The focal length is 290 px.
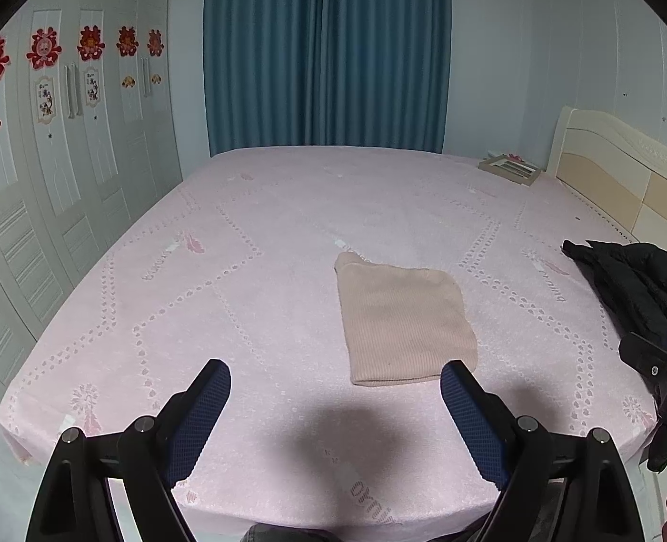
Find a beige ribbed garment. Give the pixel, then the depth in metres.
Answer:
(403, 324), 0.428 metres

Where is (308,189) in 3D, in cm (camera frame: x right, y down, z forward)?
(-9.0, -29.1, 101.5)

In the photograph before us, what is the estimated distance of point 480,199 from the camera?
102.3 centimetres

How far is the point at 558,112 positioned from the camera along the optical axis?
1.43 metres

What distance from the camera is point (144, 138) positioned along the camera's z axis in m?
1.67

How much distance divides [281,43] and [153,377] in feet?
7.32

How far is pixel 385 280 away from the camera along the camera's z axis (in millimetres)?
528

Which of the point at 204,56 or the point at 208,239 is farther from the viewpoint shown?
the point at 204,56

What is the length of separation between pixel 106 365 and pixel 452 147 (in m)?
2.51

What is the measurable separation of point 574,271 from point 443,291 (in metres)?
0.55

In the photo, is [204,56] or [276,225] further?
[204,56]

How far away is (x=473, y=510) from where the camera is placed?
237mm

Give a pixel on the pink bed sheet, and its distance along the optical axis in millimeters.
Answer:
[197, 287], 574 millimeters

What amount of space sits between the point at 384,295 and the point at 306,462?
11.54 inches

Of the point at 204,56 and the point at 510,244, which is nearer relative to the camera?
the point at 510,244

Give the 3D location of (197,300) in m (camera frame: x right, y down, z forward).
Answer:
(-0.274, 0.056, 0.545)

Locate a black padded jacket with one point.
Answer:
[640,287]

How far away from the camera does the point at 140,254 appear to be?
0.69m

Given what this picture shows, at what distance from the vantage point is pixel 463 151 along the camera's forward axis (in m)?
2.13

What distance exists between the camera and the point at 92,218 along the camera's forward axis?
1.24 metres
